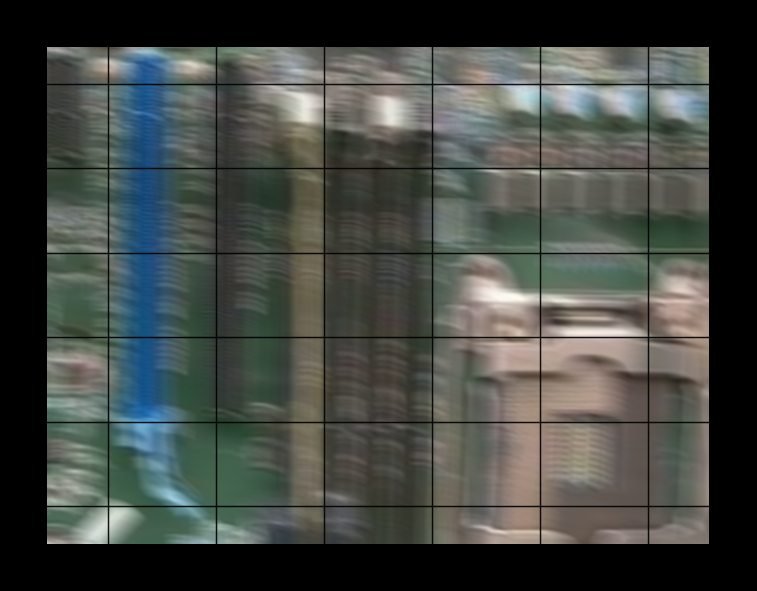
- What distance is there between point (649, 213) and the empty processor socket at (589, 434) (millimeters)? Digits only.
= 61
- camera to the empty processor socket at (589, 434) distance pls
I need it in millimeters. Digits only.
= 224
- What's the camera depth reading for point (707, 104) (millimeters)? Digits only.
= 223
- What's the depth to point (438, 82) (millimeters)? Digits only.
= 209
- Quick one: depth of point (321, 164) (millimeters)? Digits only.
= 203
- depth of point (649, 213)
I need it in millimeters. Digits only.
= 218
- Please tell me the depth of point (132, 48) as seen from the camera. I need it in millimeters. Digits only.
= 194
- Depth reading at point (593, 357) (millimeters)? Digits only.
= 220
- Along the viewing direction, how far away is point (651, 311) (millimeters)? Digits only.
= 222
